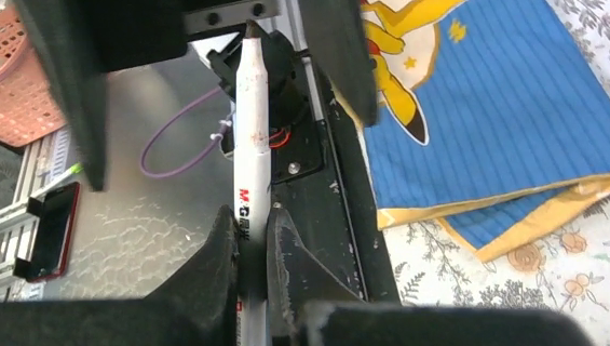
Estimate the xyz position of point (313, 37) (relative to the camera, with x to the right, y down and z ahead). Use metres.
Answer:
(0.003, -0.051, 0.176)

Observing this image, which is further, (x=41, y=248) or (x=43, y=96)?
(x=43, y=96)

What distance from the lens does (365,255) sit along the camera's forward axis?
49.2 cm

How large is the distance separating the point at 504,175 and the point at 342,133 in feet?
0.644

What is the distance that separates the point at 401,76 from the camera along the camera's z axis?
56.1cm

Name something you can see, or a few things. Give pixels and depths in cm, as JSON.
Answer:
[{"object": "marker", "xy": [253, 161], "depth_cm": 12.4}]

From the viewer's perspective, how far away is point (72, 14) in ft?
0.478

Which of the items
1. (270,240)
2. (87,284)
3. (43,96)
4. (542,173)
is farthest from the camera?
(43,96)

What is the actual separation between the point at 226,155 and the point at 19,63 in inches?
14.01

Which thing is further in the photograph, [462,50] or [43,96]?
[43,96]

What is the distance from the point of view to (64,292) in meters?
0.631

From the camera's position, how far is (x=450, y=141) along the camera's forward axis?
0.489 meters

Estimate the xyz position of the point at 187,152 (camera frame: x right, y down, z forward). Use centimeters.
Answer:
(-17.0, -2.9, 66.0)

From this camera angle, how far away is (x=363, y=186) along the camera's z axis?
0.532m

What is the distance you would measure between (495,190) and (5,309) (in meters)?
0.453

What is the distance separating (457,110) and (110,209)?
493mm

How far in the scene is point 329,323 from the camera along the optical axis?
0.112 feet

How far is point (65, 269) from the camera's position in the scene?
25.67 inches
